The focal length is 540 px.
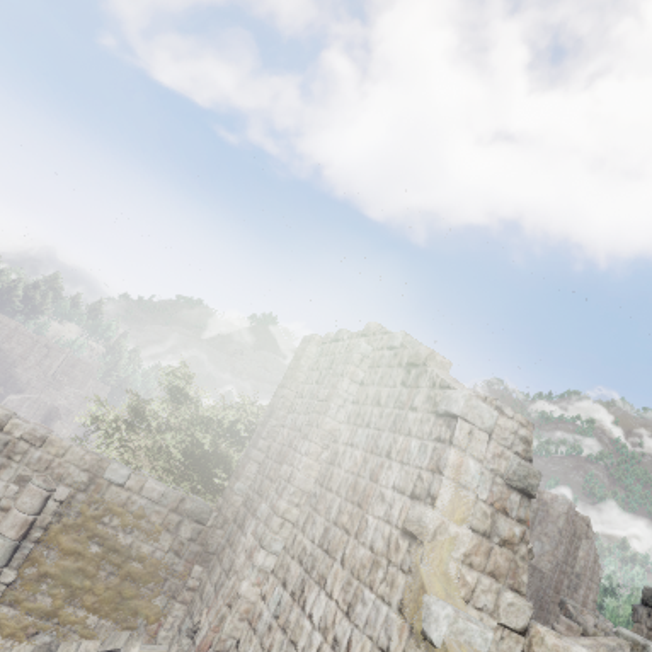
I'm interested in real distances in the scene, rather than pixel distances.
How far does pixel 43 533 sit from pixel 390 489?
10.8 m

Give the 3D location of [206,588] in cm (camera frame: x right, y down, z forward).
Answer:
(-297, 689, 1635)

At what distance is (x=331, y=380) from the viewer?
14511 millimetres

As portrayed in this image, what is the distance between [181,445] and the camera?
28.0m

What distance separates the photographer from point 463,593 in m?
8.98

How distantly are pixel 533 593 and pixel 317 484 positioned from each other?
1777cm

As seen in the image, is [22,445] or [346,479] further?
[22,445]

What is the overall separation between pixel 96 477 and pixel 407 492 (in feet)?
34.8

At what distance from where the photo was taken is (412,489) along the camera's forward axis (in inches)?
365

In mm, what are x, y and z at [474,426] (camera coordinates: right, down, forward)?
(2520, 1652, 9115)

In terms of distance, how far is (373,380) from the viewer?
13056 millimetres

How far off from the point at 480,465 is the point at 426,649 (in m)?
2.73

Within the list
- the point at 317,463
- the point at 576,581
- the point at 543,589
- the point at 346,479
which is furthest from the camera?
the point at 576,581

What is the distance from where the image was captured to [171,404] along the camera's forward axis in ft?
83.6

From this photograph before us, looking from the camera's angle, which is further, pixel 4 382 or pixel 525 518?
pixel 4 382

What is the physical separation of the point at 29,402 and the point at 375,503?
69.3 m

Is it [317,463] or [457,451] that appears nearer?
[457,451]

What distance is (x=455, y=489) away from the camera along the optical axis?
8.58 meters

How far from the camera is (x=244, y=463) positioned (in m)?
18.2

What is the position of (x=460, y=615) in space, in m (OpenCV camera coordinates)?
(1.72, 3.51, 7.12)

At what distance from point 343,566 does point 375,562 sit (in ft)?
3.47

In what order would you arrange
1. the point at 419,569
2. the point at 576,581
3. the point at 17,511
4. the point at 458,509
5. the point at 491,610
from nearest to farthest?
the point at 419,569 < the point at 458,509 < the point at 491,610 < the point at 17,511 < the point at 576,581

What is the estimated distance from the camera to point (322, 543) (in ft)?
36.8
